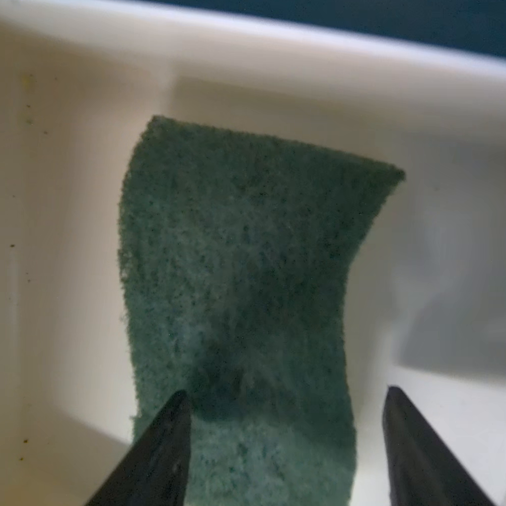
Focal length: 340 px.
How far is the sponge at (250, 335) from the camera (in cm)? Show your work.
Real size ≈ 6.6 cm
Endpoints: (125, 314), (344, 351)
Size in the image = √((344 - 125)² + (351 - 314)²) = 222 px
Depth = focal length · real size / size in the image = 340 · 6.6 / 222 = 10.1 cm
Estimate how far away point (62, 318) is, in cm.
13.8
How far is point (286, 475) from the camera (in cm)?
9.9
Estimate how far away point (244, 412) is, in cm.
9.8
